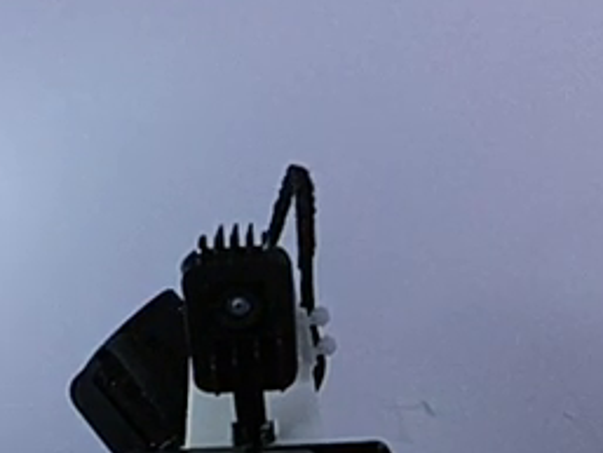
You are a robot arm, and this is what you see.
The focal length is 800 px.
range to the spot at pixel (148, 367) (inches)	13
nearest pick (the spot at pixel (531, 332), the spot at pixel (256, 343))	spot at pixel (256, 343)
the spot at pixel (57, 217) distance from viewpoint (inches)	25
farther item, the spot at pixel (547, 8) vs the spot at pixel (137, 346)	spot at pixel (547, 8)
the spot at pixel (111, 193) z distance from camera (inches)	25
